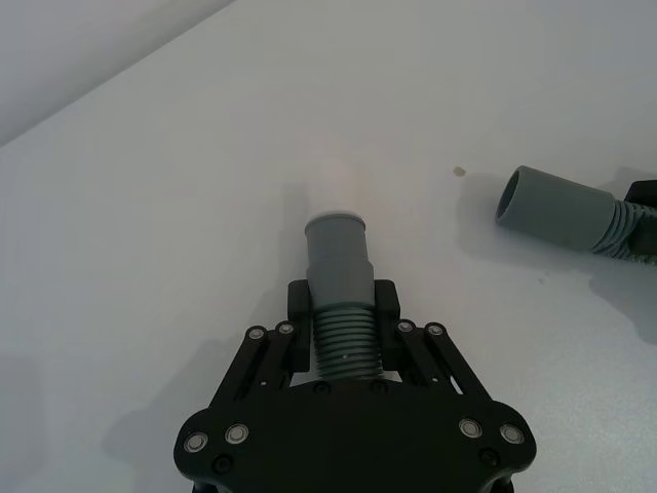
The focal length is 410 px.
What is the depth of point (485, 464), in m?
0.090
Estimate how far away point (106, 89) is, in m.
0.191
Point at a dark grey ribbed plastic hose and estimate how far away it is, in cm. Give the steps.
Location: (616, 229)
Edges: (572, 250), (591, 187)
Apparent size = √((591 - 572)² + (250 - 187)²) = 66 px
Actual size ≈ 2.9 cm
Depth = focal length · actual size / apparent size = 410 · 2.9 / 66 = 18.0 cm
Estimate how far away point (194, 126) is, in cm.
19.0
